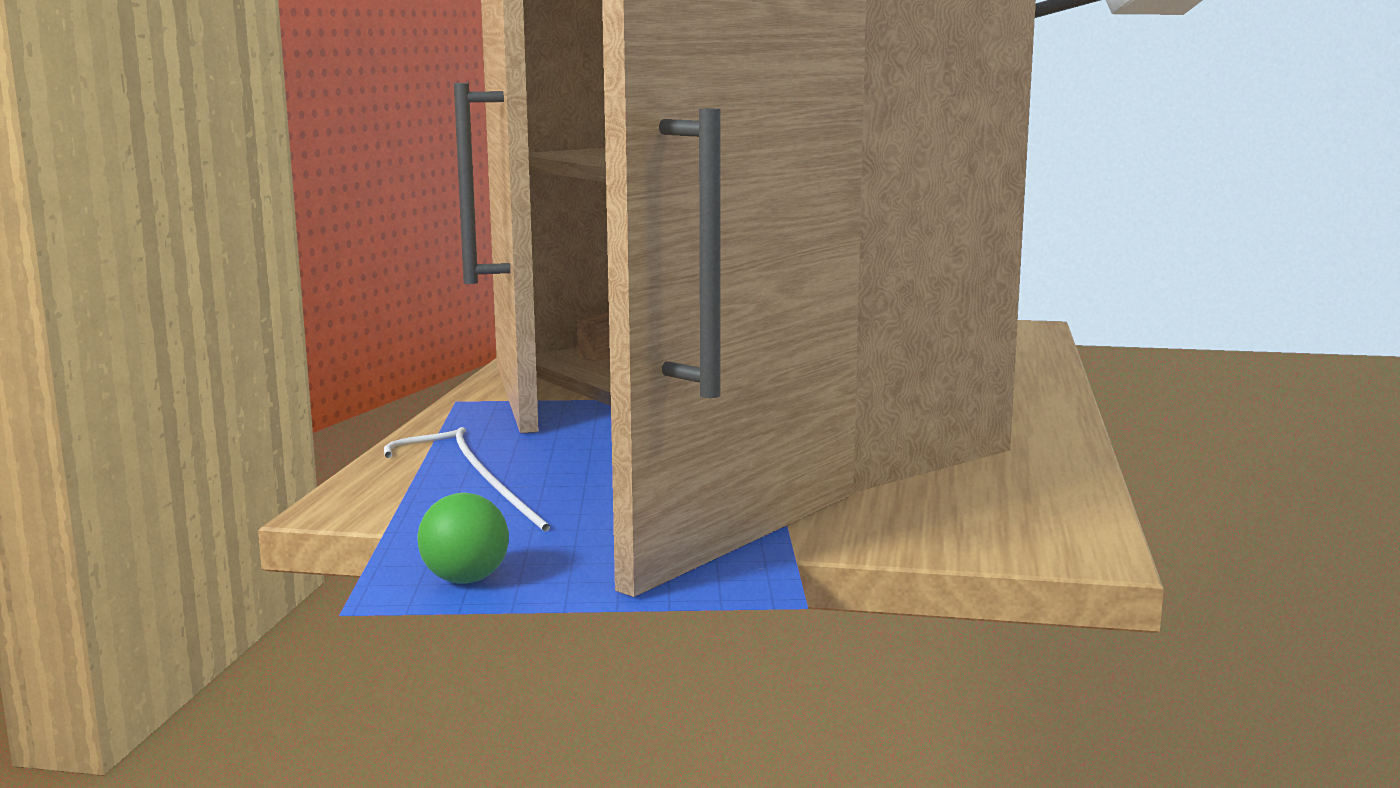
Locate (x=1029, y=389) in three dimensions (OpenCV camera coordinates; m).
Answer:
(0.282, -0.004, 1.179)

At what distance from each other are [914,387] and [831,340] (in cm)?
10.3

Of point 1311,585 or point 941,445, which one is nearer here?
point 941,445

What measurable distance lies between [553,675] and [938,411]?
184.2cm

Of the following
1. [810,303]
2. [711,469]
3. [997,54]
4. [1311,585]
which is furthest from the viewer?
[1311,585]

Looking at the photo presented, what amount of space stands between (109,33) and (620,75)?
185.5 cm

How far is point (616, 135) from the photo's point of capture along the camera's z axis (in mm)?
687

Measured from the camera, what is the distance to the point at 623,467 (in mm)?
732

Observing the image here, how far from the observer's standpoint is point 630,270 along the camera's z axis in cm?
70.2

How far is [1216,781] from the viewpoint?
2.279 m

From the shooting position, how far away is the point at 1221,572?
314.6 cm

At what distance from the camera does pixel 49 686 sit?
2.278m

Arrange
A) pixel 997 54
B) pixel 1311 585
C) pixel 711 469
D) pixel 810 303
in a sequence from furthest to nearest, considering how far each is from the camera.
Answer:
pixel 1311 585, pixel 997 54, pixel 810 303, pixel 711 469

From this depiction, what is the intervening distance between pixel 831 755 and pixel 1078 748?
16.90 inches

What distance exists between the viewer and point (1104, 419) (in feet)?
14.319

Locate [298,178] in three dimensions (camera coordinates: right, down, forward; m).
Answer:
(-1.186, -0.636, 4.075)

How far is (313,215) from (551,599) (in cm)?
362.8

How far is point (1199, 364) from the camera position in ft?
16.610

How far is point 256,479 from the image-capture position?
277.6 centimetres

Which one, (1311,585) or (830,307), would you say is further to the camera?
(1311,585)

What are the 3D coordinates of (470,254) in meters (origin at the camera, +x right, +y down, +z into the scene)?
(-0.171, -0.104, 1.030)

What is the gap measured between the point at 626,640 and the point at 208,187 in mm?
1193
